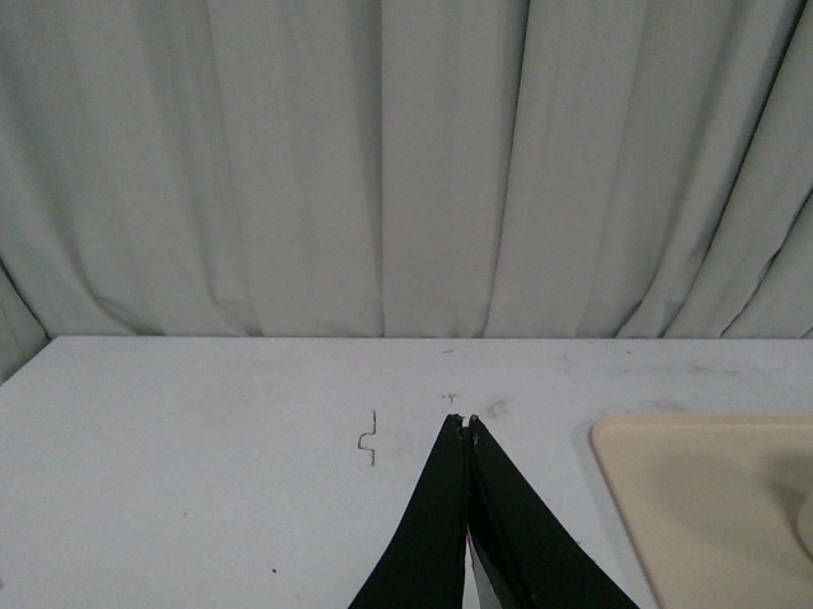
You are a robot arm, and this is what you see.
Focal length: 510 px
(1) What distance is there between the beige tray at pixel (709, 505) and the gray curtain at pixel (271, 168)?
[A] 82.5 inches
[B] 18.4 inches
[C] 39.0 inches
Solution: [B]
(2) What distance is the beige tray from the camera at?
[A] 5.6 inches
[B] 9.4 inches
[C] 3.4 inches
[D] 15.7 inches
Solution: [D]
